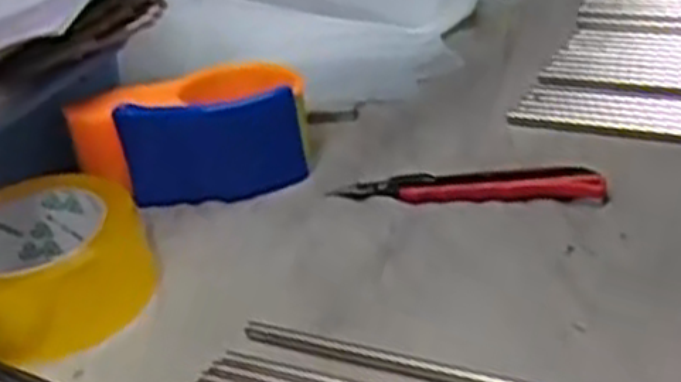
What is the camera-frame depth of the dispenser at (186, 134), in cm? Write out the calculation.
Edges: (79, 166), (307, 117)
Physical span across the view ≈ 13.8 cm
Span in the image = sqrt((307 - 79)^2 + (166 - 117)^2) = 233 px
Focal length ≈ 1070 px
Distance from the camera = focal length * physical span / span in the image = 1070 * 13.8 / 233 = 63.4 cm
